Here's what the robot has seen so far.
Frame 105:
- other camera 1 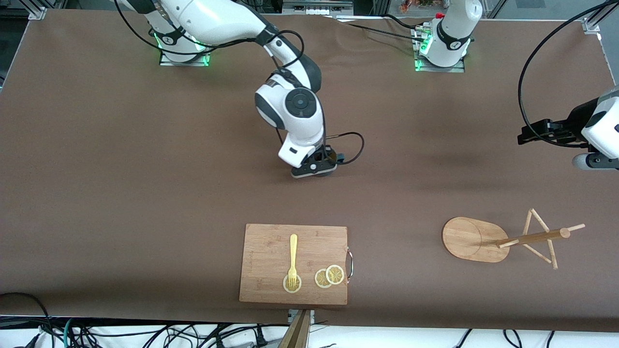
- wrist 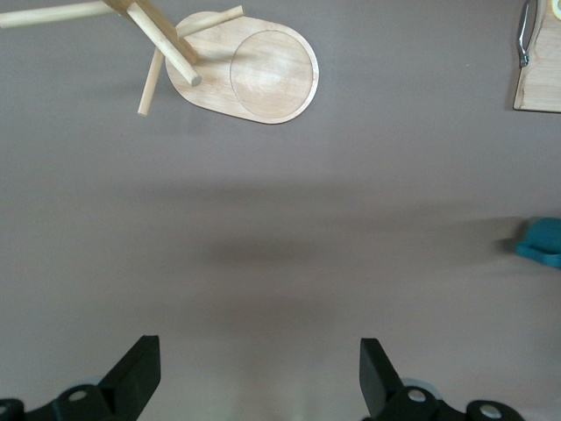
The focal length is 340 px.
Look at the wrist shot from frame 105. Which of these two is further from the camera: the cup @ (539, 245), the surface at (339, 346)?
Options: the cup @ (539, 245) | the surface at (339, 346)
the surface at (339, 346)
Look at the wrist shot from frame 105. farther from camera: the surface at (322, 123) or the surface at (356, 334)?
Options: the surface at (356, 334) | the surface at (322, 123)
the surface at (356, 334)
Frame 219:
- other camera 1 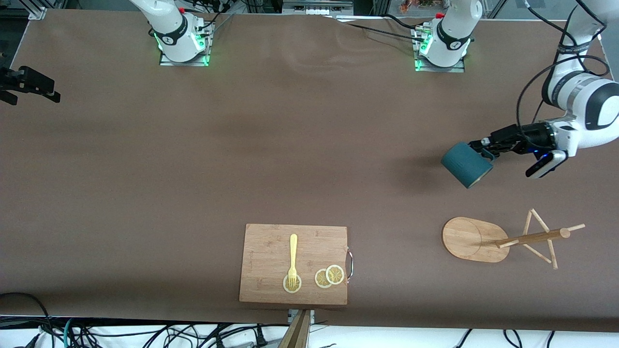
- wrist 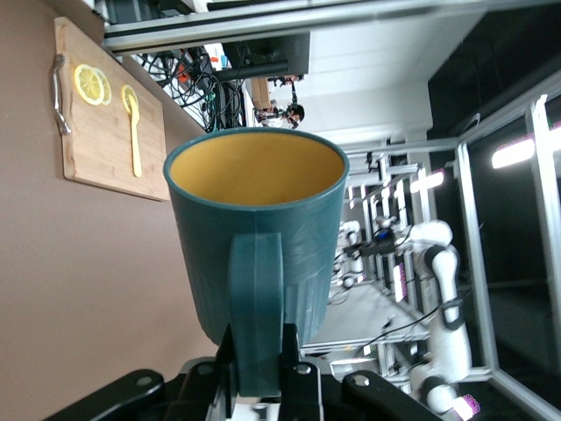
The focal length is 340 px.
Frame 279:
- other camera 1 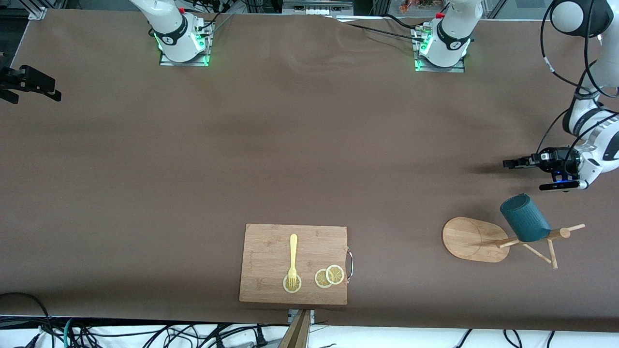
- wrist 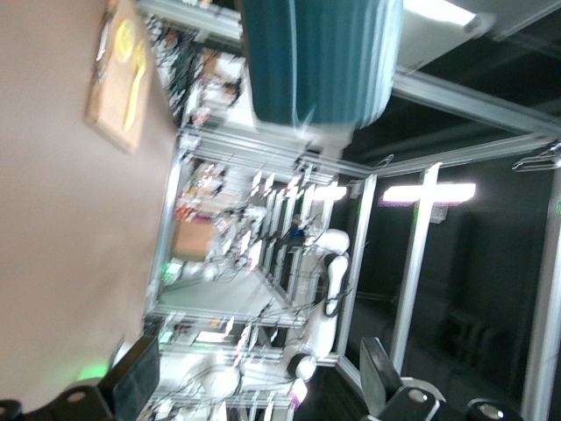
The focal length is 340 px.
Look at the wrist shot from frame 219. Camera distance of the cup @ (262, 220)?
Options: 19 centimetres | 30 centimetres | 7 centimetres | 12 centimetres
12 centimetres
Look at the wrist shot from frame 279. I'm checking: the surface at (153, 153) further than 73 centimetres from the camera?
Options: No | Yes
Yes
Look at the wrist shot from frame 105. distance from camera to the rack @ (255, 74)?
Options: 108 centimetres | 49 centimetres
49 centimetres
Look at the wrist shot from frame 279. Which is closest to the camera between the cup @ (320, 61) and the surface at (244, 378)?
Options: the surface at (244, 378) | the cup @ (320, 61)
the cup @ (320, 61)
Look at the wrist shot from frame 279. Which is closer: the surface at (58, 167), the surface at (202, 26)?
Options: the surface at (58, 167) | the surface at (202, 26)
the surface at (58, 167)
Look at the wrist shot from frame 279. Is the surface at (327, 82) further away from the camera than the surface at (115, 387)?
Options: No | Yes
Yes
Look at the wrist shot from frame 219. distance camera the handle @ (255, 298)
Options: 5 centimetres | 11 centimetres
11 centimetres
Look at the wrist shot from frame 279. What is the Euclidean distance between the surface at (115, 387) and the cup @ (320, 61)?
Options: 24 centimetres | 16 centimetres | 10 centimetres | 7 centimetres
24 centimetres
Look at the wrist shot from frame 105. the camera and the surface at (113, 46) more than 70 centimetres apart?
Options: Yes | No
No
